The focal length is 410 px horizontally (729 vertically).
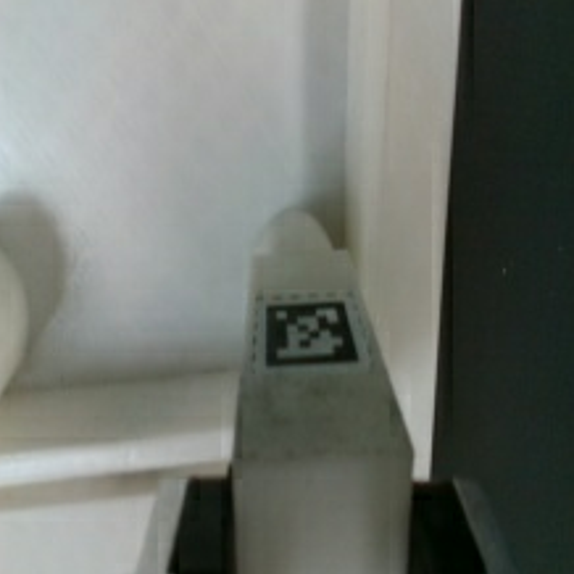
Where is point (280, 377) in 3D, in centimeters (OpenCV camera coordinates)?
(-0.1, 1.0, 8.0)

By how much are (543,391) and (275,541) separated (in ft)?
0.519

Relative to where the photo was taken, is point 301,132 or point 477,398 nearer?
point 301,132

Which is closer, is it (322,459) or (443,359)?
(322,459)

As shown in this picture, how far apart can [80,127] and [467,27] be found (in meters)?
0.136

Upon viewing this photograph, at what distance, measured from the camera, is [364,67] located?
0.121 meters

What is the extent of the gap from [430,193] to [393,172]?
0.013 meters

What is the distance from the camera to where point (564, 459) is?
0.618 ft

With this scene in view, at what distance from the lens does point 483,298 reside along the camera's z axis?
0.557 ft

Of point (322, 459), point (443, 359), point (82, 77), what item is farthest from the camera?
point (443, 359)

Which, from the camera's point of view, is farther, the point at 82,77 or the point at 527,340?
the point at 527,340

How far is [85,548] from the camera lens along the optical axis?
144 mm

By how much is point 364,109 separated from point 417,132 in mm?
17

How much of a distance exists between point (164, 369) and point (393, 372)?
8.7cm

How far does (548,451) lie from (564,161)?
0.074 m

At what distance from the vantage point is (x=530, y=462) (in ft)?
0.614

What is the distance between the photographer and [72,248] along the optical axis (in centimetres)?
15.0

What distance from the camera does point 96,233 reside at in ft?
0.492

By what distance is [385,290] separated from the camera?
13.4 cm

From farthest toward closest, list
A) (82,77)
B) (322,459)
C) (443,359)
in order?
(443,359)
(82,77)
(322,459)

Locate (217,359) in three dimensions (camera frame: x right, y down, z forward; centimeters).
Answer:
(-2.7, 1.6, 16.3)

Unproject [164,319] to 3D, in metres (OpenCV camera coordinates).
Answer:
(-0.047, 0.007, 0.158)

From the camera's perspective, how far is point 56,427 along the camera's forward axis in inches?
5.76
